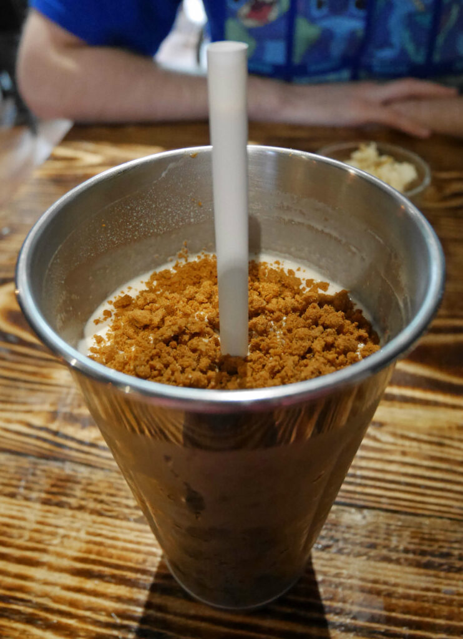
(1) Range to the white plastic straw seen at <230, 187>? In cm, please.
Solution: 22.0 centimetres
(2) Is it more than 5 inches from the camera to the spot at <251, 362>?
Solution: yes
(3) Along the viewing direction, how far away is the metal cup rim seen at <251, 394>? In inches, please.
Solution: 7.5 inches
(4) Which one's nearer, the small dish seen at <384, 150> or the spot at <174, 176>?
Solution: the spot at <174, 176>
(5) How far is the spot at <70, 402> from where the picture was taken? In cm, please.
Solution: 34.1 centimetres
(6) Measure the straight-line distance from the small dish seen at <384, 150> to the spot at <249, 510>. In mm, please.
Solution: 285 millimetres
